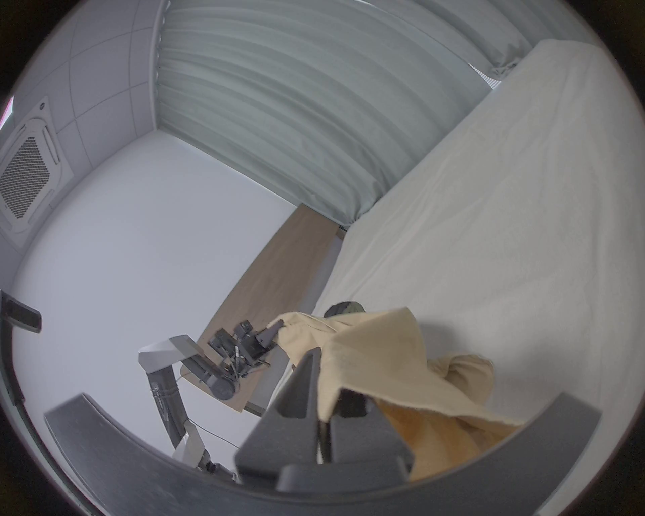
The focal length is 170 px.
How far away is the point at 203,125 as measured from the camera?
1123mm

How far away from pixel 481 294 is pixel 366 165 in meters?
1.07

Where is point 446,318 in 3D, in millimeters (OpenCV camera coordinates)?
(233, 113, 273)

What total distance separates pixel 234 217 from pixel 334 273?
864 millimetres

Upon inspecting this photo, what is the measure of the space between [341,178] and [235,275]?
99.4cm

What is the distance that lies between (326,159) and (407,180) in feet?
1.89

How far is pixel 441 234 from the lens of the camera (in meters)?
0.42

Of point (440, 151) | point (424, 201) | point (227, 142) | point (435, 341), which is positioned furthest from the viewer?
point (227, 142)

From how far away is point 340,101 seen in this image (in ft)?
2.61

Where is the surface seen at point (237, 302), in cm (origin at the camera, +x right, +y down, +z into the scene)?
(-50.1, 25.8, 94.4)

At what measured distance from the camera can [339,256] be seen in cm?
125.1

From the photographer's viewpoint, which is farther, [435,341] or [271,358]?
[271,358]

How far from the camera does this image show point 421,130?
29.92 inches

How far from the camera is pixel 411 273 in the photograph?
1.481 ft

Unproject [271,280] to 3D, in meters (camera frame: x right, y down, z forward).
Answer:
(-0.322, 0.142, 1.084)

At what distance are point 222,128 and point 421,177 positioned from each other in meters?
1.54

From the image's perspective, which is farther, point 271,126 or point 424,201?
point 271,126

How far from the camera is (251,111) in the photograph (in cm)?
98.2

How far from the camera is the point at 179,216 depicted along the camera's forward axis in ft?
3.44

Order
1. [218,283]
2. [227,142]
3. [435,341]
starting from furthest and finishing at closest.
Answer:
[227,142] > [218,283] > [435,341]

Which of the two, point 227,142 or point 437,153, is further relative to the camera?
point 227,142

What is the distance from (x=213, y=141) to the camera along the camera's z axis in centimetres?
122.6

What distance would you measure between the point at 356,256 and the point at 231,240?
2.815 ft
